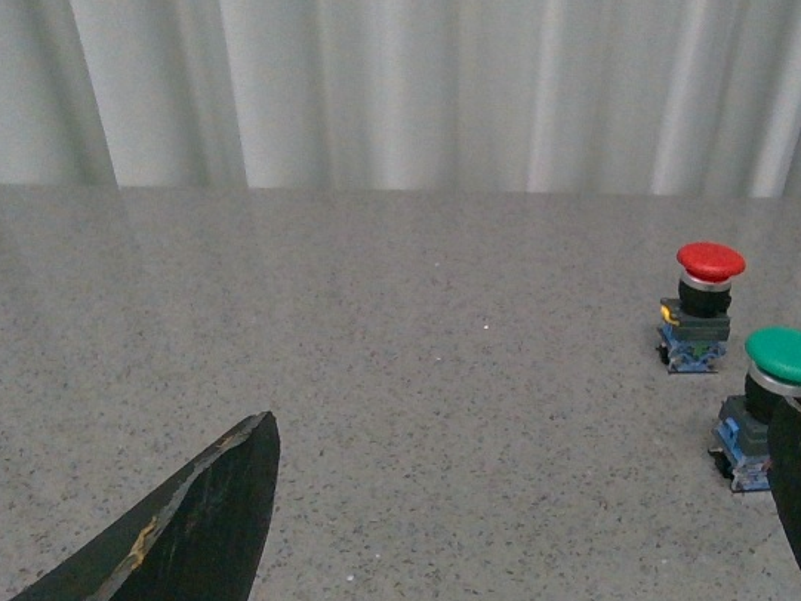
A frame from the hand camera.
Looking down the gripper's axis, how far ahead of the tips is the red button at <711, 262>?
Still 0.226 metres.
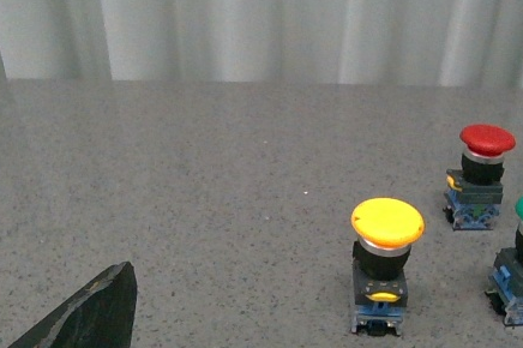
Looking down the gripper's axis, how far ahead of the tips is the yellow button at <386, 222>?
Still 0.130 metres.
